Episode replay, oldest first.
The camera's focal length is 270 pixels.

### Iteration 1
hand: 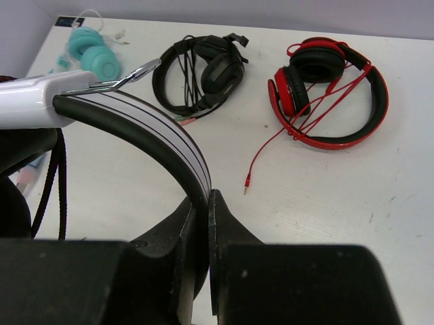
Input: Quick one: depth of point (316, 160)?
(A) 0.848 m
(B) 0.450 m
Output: (B) 0.450 m
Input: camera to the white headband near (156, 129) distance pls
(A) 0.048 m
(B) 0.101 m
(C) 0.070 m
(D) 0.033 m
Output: (B) 0.101 m
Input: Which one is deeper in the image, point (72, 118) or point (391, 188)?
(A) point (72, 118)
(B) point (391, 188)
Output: (B) point (391, 188)

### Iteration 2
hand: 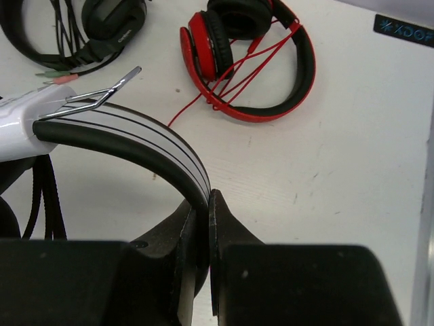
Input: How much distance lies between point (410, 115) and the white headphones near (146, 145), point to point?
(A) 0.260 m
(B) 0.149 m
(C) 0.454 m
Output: (C) 0.454 m
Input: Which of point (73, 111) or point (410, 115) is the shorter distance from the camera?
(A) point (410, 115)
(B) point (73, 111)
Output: (B) point (73, 111)
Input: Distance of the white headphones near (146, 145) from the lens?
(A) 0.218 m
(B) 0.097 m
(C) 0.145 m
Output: (B) 0.097 m
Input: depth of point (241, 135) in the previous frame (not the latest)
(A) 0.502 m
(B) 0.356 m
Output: (A) 0.502 m
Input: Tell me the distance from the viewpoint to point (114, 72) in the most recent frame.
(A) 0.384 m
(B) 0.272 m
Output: (A) 0.384 m
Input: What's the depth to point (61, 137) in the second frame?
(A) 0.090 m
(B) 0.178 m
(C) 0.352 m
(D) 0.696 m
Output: (A) 0.090 m
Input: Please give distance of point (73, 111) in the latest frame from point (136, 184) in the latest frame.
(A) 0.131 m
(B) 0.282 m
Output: (B) 0.282 m
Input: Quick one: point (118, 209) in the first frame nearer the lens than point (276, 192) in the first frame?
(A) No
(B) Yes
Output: (A) No
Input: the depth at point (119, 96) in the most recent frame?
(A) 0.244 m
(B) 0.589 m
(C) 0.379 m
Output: (C) 0.379 m
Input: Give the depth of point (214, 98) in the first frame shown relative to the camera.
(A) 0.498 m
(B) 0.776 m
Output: (A) 0.498 m
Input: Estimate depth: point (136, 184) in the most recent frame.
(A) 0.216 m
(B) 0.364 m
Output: (B) 0.364 m
